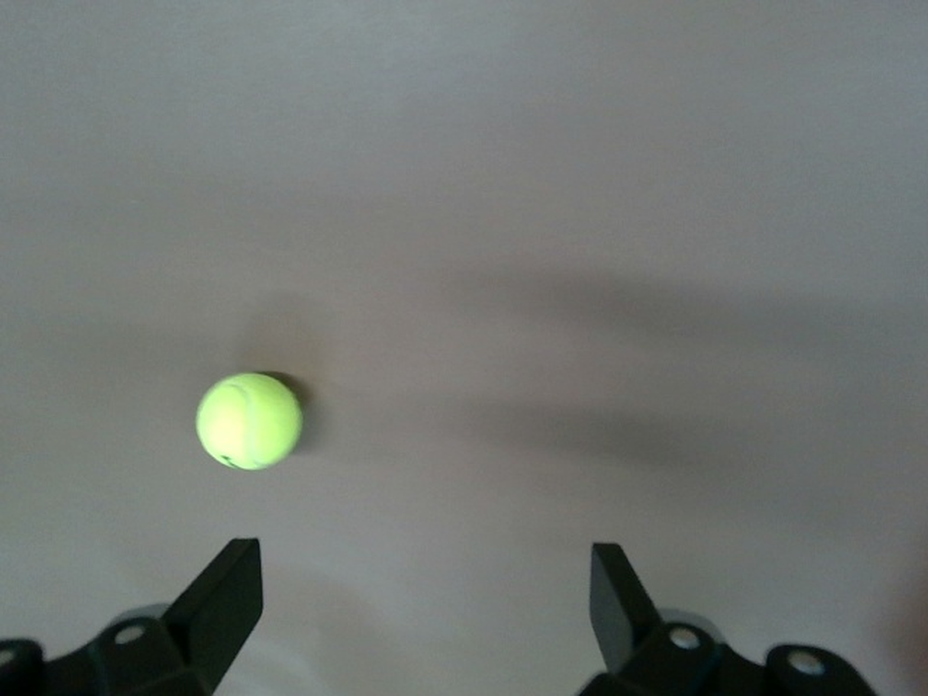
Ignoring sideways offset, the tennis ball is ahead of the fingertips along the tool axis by twenty centimetres.
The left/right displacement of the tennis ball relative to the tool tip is thirteen centimetres to the left.
